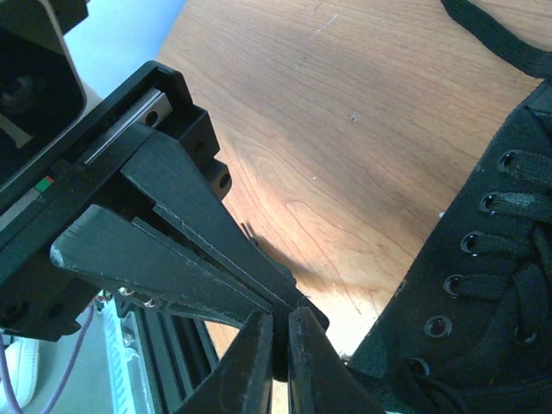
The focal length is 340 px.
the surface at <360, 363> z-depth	12.9 centimeters.
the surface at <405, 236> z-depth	18.5 centimeters.
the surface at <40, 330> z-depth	11.4 centimeters.
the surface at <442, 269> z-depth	12.4 centimeters.
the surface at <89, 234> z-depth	9.4 centimeters.
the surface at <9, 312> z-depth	9.8 centimeters.
